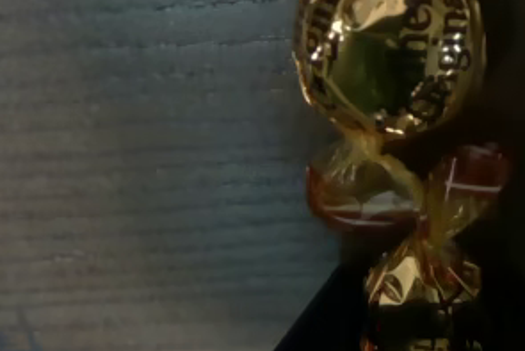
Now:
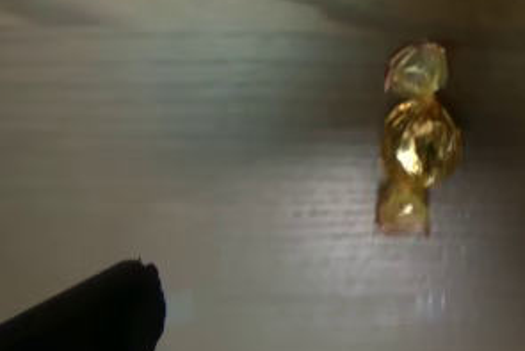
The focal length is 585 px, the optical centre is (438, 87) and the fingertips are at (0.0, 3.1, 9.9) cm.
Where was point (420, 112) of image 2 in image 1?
out of view
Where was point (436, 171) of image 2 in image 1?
[428, 107]
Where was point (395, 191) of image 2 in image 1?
[341, 153]
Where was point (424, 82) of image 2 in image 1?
out of view
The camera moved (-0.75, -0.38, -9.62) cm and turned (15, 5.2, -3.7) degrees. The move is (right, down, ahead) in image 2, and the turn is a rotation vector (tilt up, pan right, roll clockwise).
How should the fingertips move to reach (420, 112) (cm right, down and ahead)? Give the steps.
Match in image 1: out of view, so can't triangulate
Estimated depth ≈ 16.0 cm
Right of the camera = (x - centre x) * depth / focal length = (420 - 438) * 16.0 / 585 = -0.5 cm
Down from the camera = (y - centre y) * depth / focal length = (112 - 87) * 16.0 / 585 = 0.7 cm
From the fingertips = (right, down, depth) - fingertips = (-0.5, 0.7, 16.0) - (0.0, 3.1, 9.9) = (-0.5, -2.4, 6.1) cm
Between the fingers? no
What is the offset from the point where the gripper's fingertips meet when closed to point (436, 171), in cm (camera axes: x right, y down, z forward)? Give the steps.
Match in image 1: (428, 107)
Lens distortion: small
Corrected for the turn = (428, 107) rotated by (-15, -5.2, 3.7) degrees = (366, 263)
Disparity in y = 263 - 171 = 92 px
Pixels from centre = 263 - 87 = 176 px
Depth = (focal length * move down - pixels from centre * move ahead) / disparity = (585 * (-0.38) - 176 * (-9.62)) / 92 = (-222.3 - (-1693.12)) / 92 = 1470.82 / 92 = 16.0 cm
Right of the camera = (x - centre x) * depth / focal length = (436 - 438) * 16.0 / 585 = -0.1 cm
Down from the camera = (y - centre y) * depth / focal length = (171 - 87) * 16.0 / 585 = 2.3 cm
From the fingertips = (right, down, depth) - fingertips = (-0.1, 2.3, 16.0) - (0.0, 3.1, 9.9) = (-0.1, -0.8, 6.1) cm
Between the fingers? no
